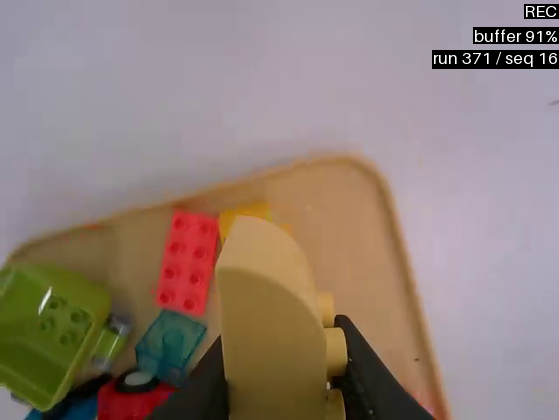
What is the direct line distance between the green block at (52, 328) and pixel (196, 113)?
0.154 m.
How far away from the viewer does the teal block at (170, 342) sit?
0.219 m.
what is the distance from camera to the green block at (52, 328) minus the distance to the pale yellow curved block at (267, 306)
0.130 m.
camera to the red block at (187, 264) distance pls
0.211 m.
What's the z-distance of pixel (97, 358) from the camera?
0.212 m.
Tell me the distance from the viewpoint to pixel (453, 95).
0.213 m.
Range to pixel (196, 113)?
0.226 m.
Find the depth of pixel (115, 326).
0.214 m.
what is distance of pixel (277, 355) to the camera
0.062 m.
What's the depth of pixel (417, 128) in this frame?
0.215 m.
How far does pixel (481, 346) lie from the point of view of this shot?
0.215 m.
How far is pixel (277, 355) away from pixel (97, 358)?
0.202 m.
